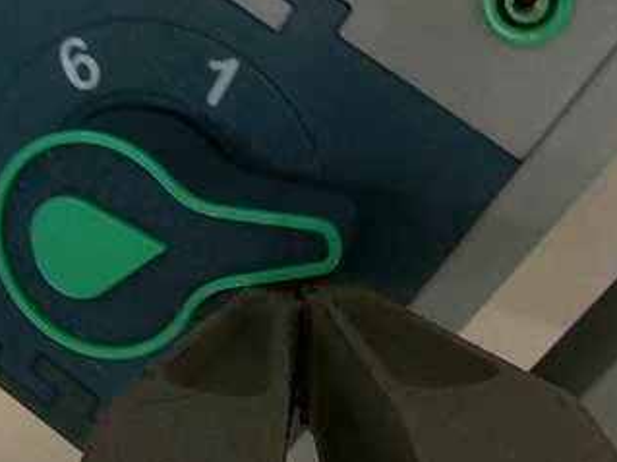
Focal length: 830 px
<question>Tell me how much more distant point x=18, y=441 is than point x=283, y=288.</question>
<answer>18.2 centimetres</answer>
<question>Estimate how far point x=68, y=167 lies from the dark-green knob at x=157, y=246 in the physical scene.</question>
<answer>2.1 centimetres</answer>
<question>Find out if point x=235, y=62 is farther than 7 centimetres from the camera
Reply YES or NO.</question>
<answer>YES</answer>
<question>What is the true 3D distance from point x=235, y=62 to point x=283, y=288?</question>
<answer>4.2 centimetres</answer>
